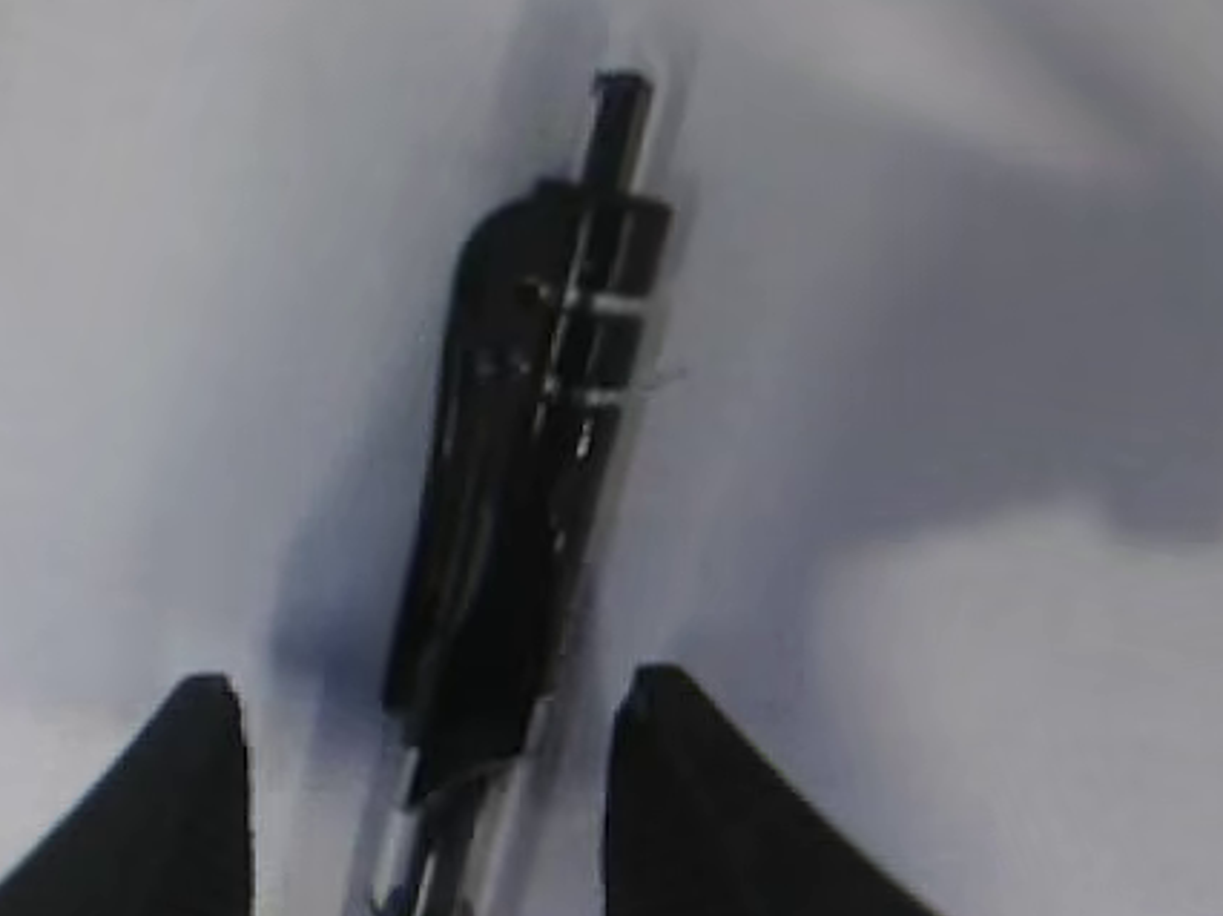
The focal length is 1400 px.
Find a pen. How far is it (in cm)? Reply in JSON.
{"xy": [558, 271], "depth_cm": 11.0}
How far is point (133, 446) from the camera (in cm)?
12.5
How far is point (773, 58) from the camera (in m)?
0.113
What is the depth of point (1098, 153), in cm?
11.2
